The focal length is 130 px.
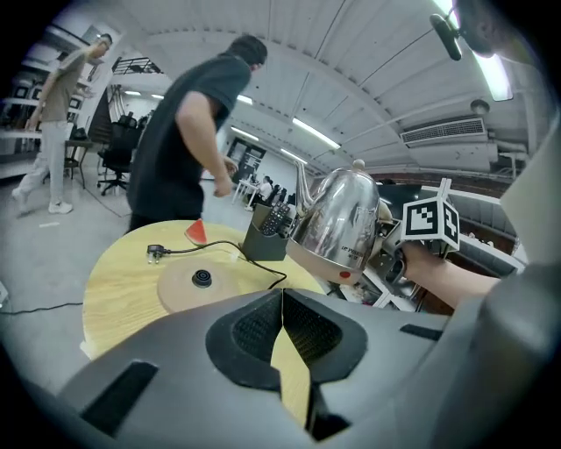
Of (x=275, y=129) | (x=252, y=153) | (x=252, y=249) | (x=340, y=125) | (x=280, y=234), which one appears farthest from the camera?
(x=252, y=153)

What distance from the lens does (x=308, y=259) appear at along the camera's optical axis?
0.698 feet

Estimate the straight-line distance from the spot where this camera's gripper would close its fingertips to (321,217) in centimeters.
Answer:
13.8

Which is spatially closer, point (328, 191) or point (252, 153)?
point (328, 191)

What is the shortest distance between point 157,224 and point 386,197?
1976 millimetres

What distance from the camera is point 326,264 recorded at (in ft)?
0.665

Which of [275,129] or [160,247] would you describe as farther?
[275,129]

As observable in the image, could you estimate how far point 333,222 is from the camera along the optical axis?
20.7 cm

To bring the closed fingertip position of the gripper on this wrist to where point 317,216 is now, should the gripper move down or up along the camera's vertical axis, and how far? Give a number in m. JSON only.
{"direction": "up", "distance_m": 0.066}

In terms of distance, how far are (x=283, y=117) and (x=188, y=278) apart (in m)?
4.137

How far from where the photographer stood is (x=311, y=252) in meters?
0.210

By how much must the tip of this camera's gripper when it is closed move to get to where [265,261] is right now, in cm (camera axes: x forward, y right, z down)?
(32.6, -6.1, 7.7)

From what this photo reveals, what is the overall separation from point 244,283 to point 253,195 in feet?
11.979

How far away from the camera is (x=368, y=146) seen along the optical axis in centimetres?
252.9

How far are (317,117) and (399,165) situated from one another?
2.076m

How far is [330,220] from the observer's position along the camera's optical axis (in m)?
0.209

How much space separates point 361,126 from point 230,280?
3237mm

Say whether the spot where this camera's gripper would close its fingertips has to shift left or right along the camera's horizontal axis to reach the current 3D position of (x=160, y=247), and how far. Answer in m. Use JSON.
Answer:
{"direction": "left", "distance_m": 0.257}

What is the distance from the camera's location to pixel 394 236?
180 millimetres

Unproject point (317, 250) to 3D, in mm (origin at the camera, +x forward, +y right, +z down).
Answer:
(208, 60, 44)

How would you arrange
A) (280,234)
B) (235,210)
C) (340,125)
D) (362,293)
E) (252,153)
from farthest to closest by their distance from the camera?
(252,153) → (235,210) → (340,125) → (362,293) → (280,234)

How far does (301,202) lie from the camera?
0.831 feet

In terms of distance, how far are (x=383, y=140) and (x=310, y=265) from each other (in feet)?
10.703

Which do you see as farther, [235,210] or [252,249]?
[235,210]

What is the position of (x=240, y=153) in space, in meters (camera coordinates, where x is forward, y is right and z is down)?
(4.892, -1.636, -2.861)

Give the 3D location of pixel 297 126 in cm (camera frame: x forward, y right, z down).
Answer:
(324.8, 47.1, -273.7)

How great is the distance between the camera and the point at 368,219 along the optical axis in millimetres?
207
